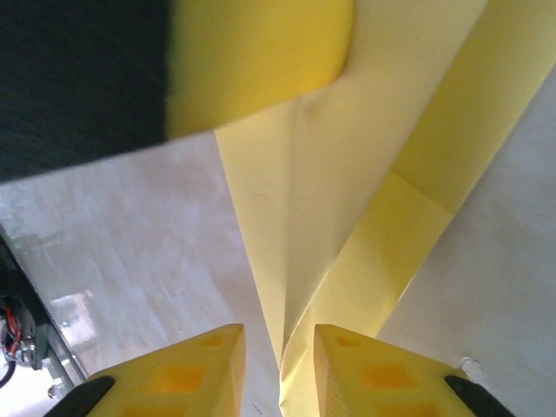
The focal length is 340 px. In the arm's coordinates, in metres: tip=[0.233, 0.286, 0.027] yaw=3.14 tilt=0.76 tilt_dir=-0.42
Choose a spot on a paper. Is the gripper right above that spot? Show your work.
Paper: pixel (347, 192)
Going straight down, the gripper lands at: (316, 318)
Gap right in the image: about 0.010 m
Gap up in the image: about 0.040 m
Image right, in the arm's axes = (cos(yaw), sin(yaw)) = (cos(3.14), sin(3.14)) = (-1.000, 0.002)
Image up, in the arm's axes = (-sin(yaw), cos(yaw)) = (-0.002, -1.000)
Move = gap right * image right + gap up * image up = 0.010 * (-1.000, 0.002) + 0.040 * (-0.002, -1.000) = (-0.010, -0.040) m
New position = tip + move = (0.233, 0.286) + (-0.010, -0.040) = (0.223, 0.246) m
Length of the move = sqrt((-0.010)^2 + (-0.040)^2) = 0.041 m
Lined up (within 0.02 m)? 0.041 >= 0.02, so no
